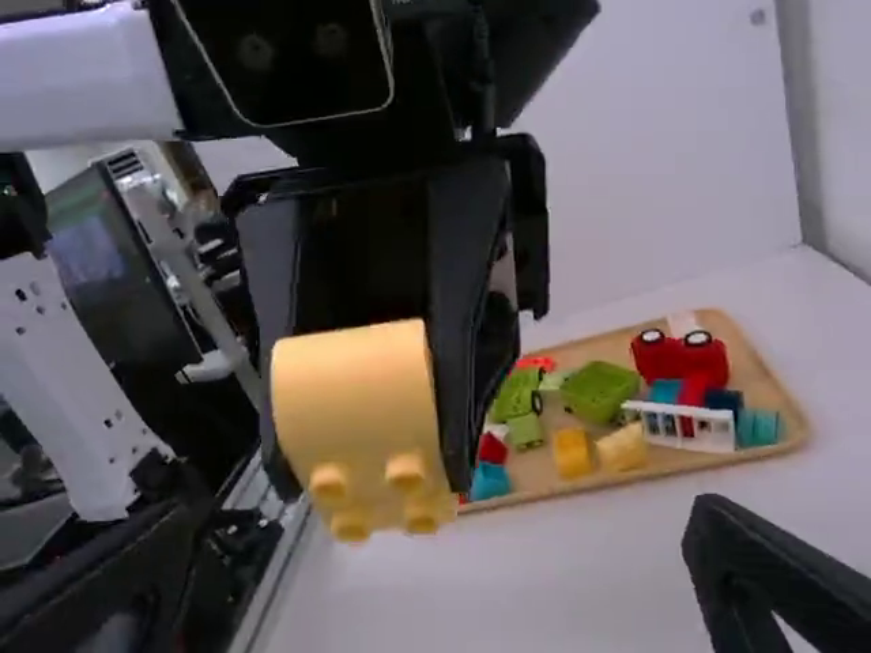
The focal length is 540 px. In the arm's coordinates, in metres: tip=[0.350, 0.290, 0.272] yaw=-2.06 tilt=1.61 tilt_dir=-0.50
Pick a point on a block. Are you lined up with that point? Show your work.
Block: at (364, 415)
Spot straight below the gripper: below the image
Error right in the image ≈ -0.010 m
Error up in the image ≈ 0.016 m
Image right, in the arm's axes = (cos(yaw), sin(yaw)) = (cos(-2.06), sin(-2.06)) = (-0.470, -0.883)
Image up, in the arm's axes = (-sin(yaw), cos(yaw)) = (0.883, -0.470)
Move = error right × image right + error up × image up = -0.010 × (-0.470, -0.883) + 0.016 × (0.883, -0.470) = (0.019, 0.001) m
Target = tip + move = (0.350, 0.290) + (0.019, 0.001) = (0.369, 0.291) m
Length of the move = √(0.019² + 0.001²) = 0.019 m
Lined up (within 0.02 m)? 0.019 < 0.02, so yes
